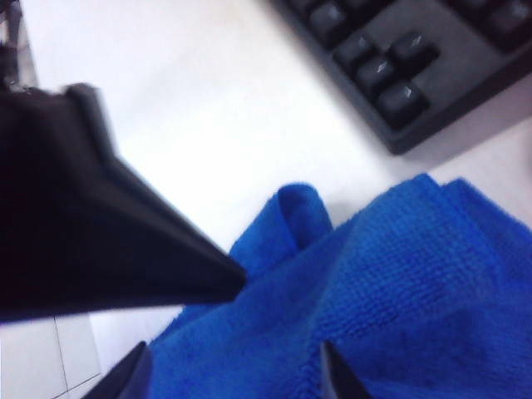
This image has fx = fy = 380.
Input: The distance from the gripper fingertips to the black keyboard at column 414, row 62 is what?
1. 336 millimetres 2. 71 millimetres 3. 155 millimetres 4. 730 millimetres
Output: 3
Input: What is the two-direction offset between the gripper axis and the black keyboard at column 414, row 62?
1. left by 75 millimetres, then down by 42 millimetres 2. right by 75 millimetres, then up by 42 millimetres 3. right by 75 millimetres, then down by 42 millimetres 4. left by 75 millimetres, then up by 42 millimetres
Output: 2
